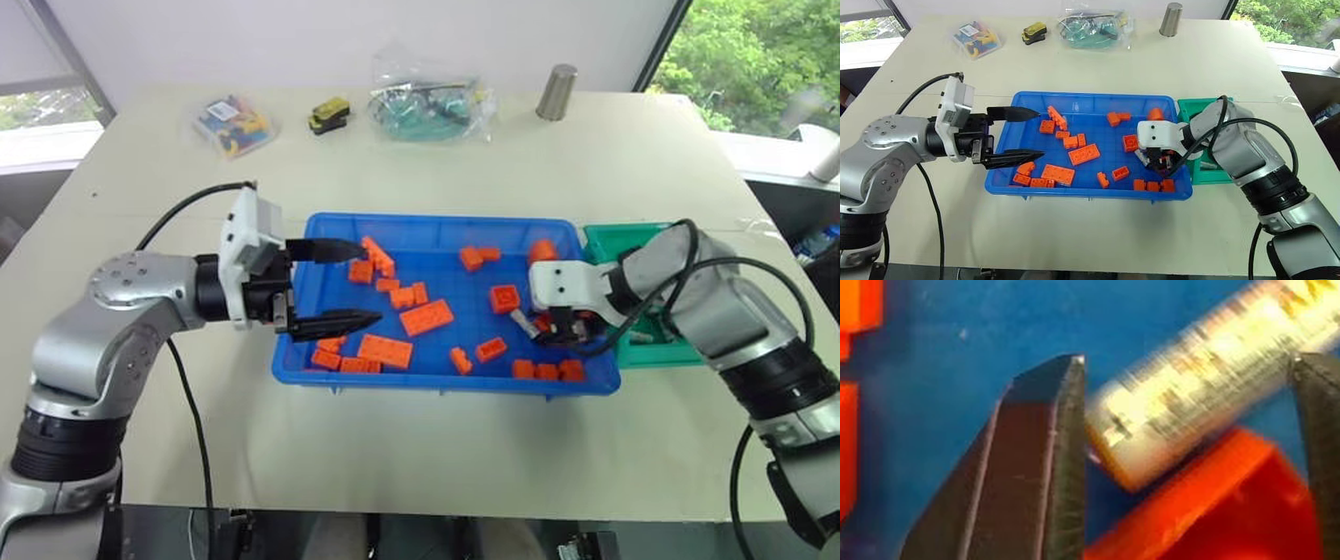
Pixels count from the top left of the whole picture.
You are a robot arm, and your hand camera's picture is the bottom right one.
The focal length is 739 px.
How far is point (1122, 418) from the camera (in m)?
0.11
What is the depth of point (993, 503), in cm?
6.8
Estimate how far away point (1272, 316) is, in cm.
11.5
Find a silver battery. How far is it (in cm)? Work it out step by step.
Pixel: (1234, 359)
Endpoints: (1203, 317), (1262, 399)
Size in the image = √((1262 - 1203)² + (399 - 317)²) = 101 px
Real size ≈ 1.6 cm
Depth = focal length × real size / size in the image = 739 × 1.6 / 101 = 11.7 cm
